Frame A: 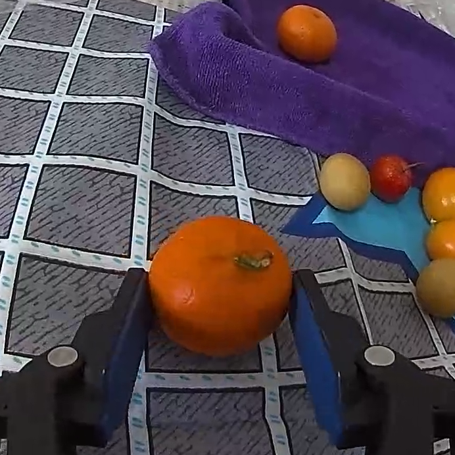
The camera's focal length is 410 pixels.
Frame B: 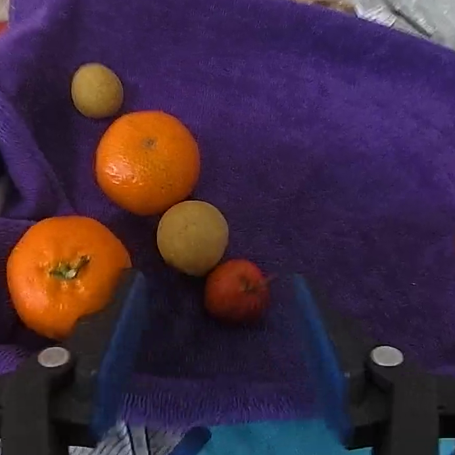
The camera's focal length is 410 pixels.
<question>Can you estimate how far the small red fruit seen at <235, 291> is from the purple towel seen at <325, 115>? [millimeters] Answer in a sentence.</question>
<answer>The direct distance between the purple towel seen at <325, 115> and the small red fruit seen at <235, 291> works out to 122 mm.</answer>
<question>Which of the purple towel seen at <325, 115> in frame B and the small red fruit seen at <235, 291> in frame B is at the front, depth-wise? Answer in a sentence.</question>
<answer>From the camera's viewpoint, the closer of the purple towel seen at <325, 115> in frame B and the small red fruit seen at <235, 291> in frame B is the small red fruit.</answer>
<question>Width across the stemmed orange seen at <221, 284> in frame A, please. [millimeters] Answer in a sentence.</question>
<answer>Measured across, the stemmed orange seen at <221, 284> in frame A comes to 38 mm.</answer>
